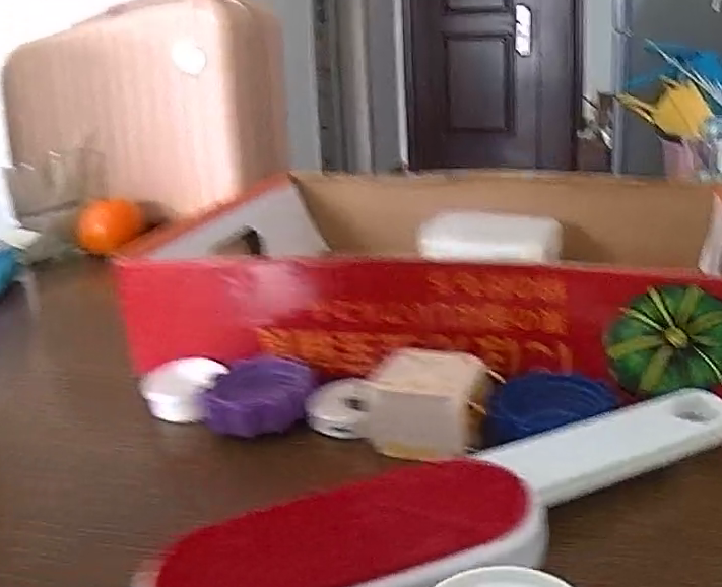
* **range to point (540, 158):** 188.8 inches.
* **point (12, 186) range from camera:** 29.3 inches.
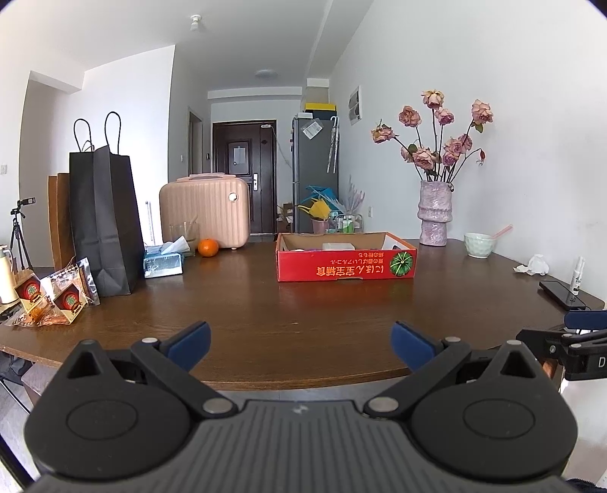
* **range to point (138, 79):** 94.2 inches.
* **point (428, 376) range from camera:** 2.7 inches.
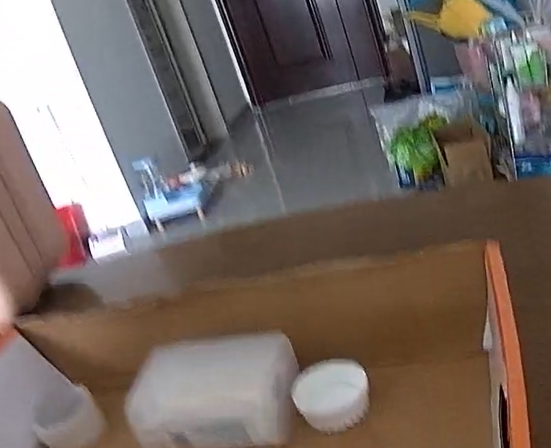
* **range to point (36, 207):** 23.6 inches.
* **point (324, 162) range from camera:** 127.2 inches.
